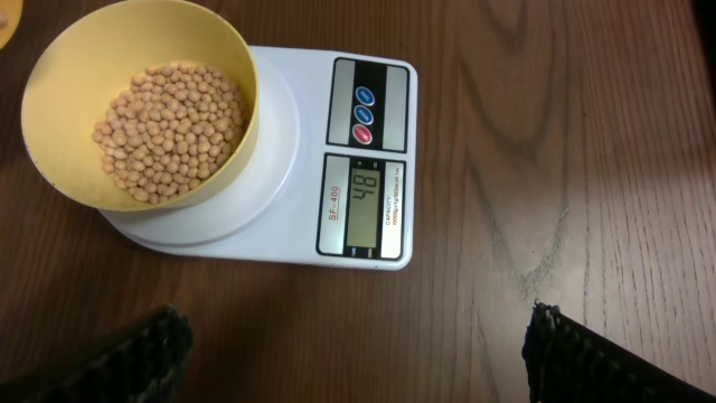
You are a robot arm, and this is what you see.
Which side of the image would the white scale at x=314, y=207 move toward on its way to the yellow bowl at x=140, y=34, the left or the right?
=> left
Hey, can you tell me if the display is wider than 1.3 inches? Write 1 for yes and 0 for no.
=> 0
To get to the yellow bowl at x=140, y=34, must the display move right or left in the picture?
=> left
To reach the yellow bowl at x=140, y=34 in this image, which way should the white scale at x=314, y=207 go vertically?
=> up
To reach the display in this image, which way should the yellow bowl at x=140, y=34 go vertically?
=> down
